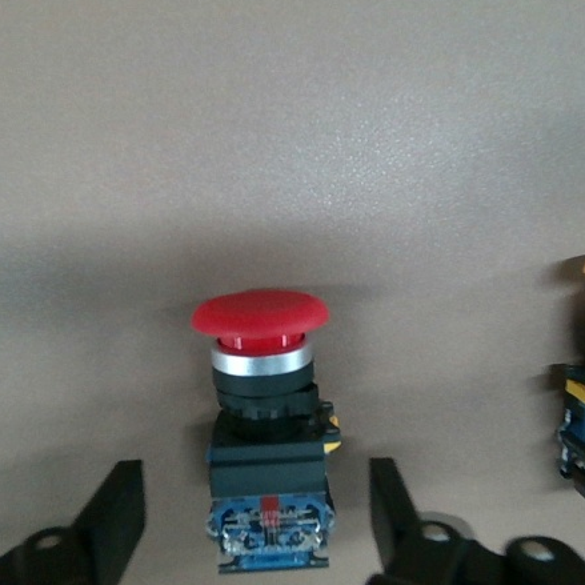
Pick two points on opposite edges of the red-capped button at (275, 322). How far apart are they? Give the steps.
Physical size ≈ 3.6 cm
Endpoints: (192, 322), (325, 322)
Apparent size = 325 − 192 = 133 px
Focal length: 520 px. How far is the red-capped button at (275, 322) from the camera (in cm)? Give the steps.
Depth = focal length × physical size / apparent size = 520 × 3.6 / 133 = 14.1 cm
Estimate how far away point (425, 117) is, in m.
0.16
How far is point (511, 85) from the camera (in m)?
0.15
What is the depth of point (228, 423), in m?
0.15
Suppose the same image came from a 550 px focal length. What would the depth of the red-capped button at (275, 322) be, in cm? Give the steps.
Depth = focal length × physical size / apparent size = 550 × 3.6 / 133 = 14.9 cm
